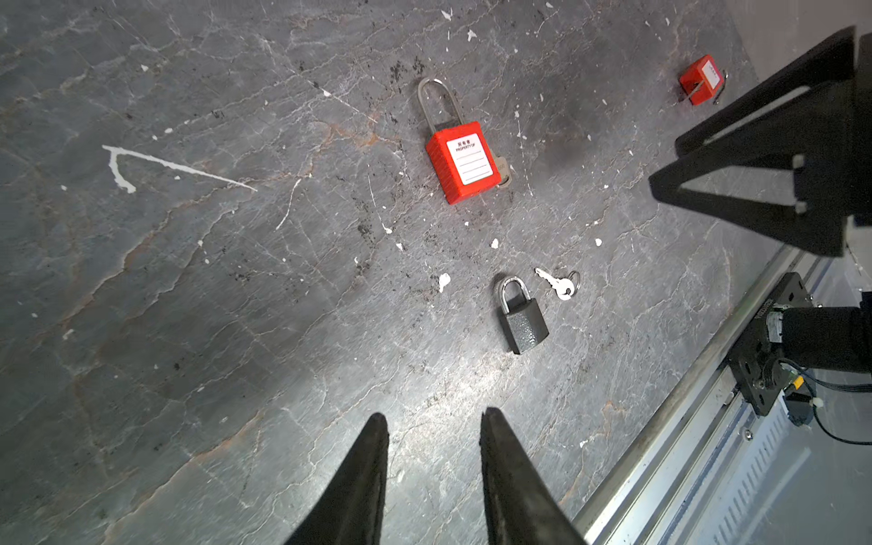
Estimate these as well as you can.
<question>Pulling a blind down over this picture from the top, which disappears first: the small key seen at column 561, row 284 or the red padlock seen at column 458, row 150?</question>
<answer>the red padlock</answer>
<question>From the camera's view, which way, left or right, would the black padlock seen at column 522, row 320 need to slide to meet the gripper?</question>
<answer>left</answer>
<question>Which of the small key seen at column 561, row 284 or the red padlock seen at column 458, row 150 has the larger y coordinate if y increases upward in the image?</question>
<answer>the red padlock</answer>
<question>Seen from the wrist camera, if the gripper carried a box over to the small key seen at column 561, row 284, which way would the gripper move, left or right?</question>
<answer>right</answer>
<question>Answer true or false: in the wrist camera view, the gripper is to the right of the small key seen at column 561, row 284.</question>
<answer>false</answer>
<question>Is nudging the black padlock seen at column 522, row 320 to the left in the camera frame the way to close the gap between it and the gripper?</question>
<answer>yes</answer>
